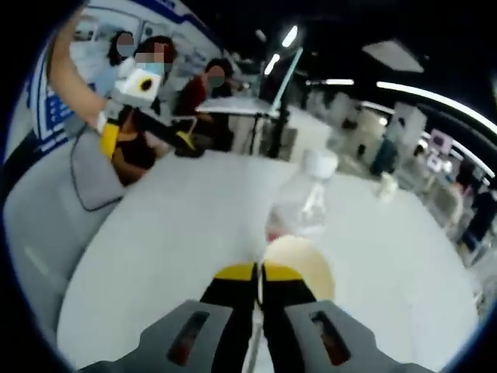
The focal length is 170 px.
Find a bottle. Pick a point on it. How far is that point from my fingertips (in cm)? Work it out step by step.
Where the fingertips would meet: pixel (269, 257), depth ≈ 12.8 cm
Bottle: pixel (297, 214), depth ≈ 14.5 cm
Ahead = object depth - fingertip depth = 14.5 - 12.8 = 1.7 cm
Right of the fingertips ≈ 2.7 cm
Down from the fingertips ≈ -3.4 cm
Total distance = √(ahead² + right² + down²) = √(1.7² + 2.7² + (-3.4)²) = 4.7 cm
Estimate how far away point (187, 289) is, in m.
0.169
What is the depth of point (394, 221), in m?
0.367
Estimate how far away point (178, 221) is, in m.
0.259
